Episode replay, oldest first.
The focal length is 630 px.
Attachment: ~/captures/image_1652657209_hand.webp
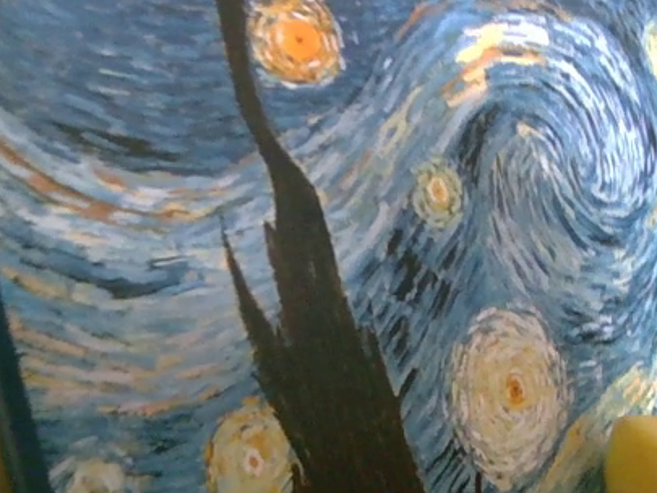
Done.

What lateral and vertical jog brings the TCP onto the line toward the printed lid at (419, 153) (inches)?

Right by 0.6 inches and up by 1.7 inches.

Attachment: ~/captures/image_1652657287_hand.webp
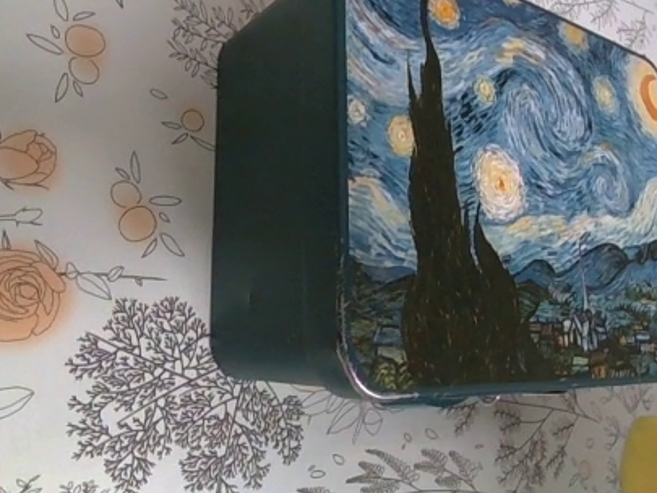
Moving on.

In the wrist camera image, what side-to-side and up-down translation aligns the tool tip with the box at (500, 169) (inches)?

Right by 2.4 inches and up by 0.1 inches.

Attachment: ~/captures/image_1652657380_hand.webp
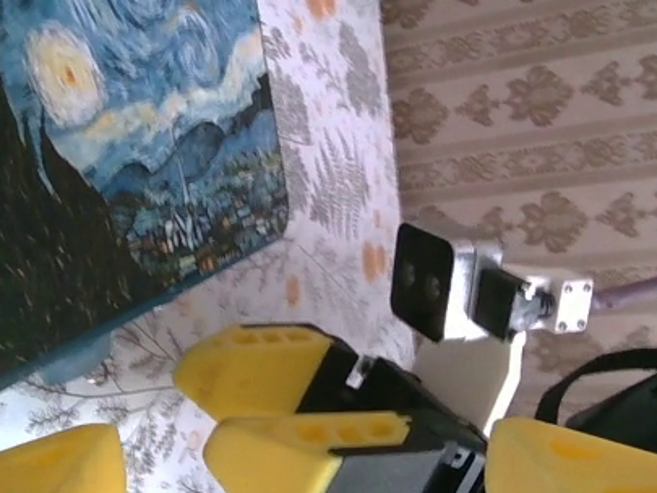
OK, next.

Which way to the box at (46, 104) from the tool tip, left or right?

Left.

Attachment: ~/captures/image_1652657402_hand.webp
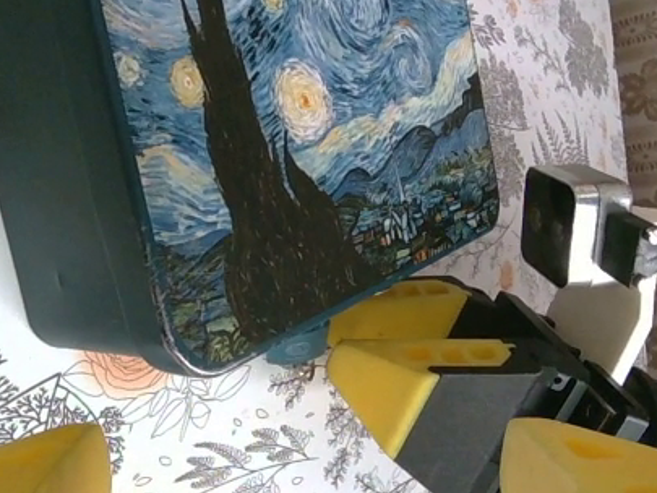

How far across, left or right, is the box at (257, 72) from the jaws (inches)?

Left by 0.5 inches.

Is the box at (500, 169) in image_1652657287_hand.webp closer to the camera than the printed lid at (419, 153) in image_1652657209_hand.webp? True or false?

False.

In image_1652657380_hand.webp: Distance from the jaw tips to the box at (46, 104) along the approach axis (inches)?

Roughly 2.6 inches.

